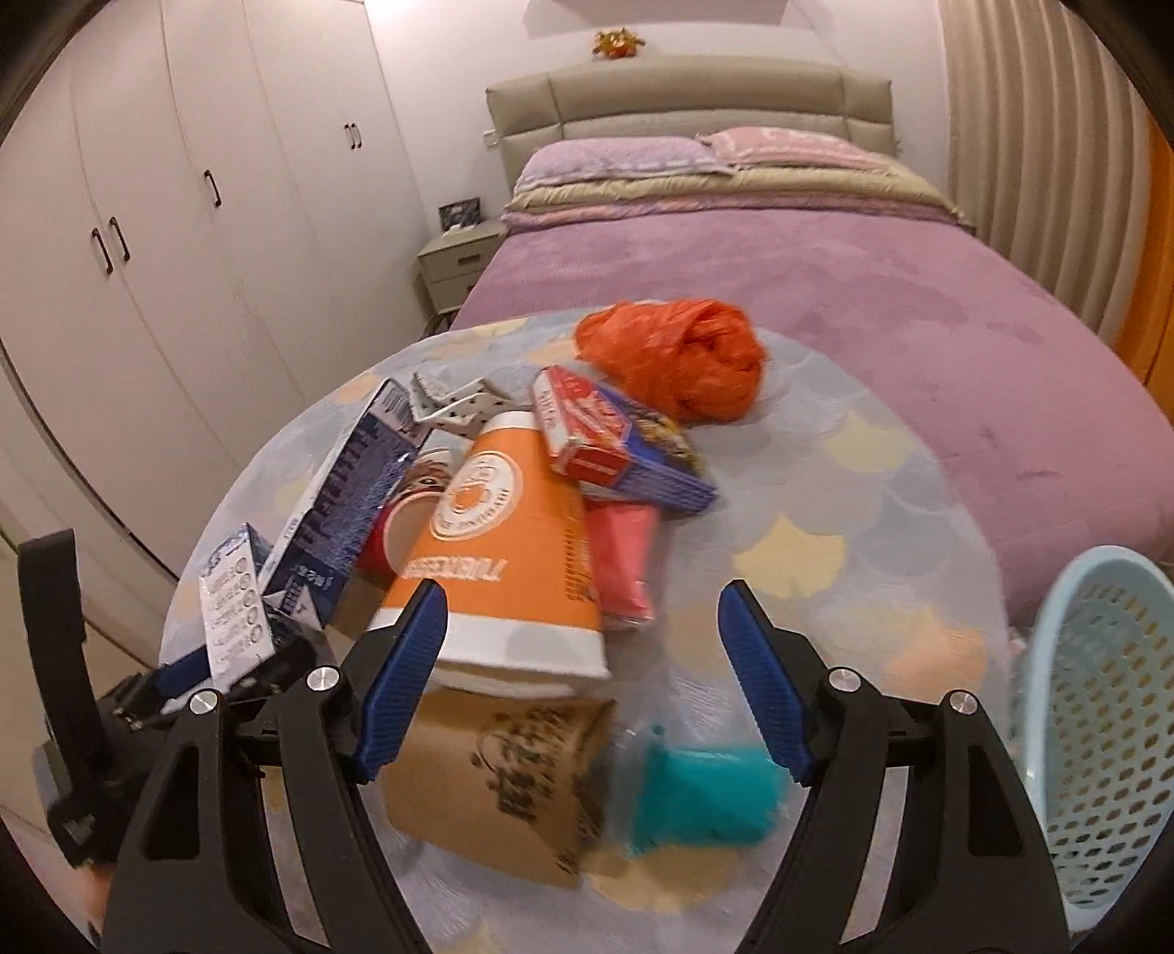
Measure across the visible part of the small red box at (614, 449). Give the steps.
True span ~ 9.6 cm
Edge pixels: (533, 407), (713, 500)
Apparent span = sqrt((713 - 533)**2 + (500 - 407)**2) = 203 px
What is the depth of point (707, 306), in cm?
24.2
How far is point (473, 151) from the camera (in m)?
1.73
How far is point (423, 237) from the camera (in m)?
1.96
